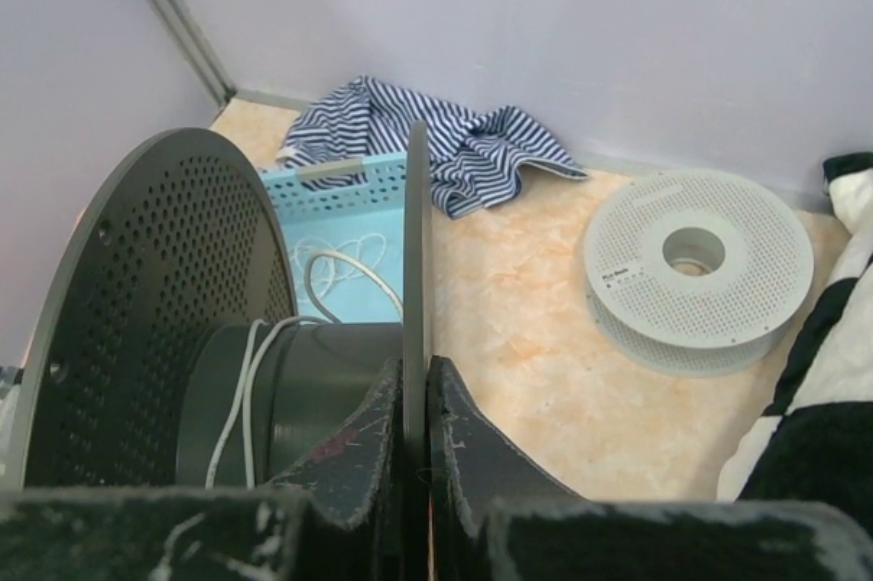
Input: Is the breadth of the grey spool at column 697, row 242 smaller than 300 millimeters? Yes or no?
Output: Yes
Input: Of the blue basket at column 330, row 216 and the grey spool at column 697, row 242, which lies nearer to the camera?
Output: The grey spool
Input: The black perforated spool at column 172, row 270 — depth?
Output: 151 millimeters
